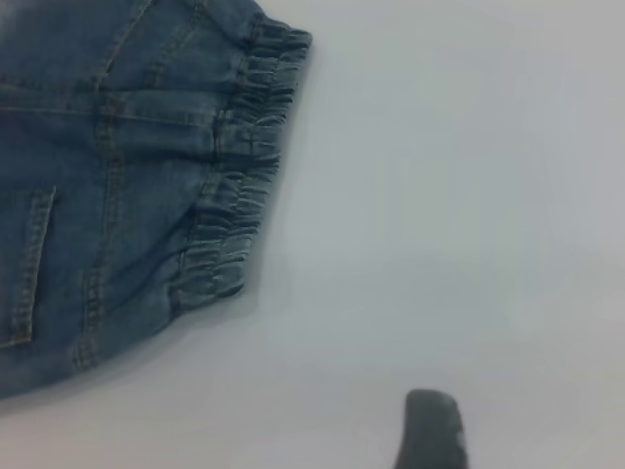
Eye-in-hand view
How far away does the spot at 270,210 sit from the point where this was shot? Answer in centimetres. 49.2 cm
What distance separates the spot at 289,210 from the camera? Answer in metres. 0.491 m
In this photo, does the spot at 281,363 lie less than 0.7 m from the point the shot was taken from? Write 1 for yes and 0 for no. 1
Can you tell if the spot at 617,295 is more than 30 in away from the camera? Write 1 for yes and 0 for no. 0
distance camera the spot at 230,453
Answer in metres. 0.416 m
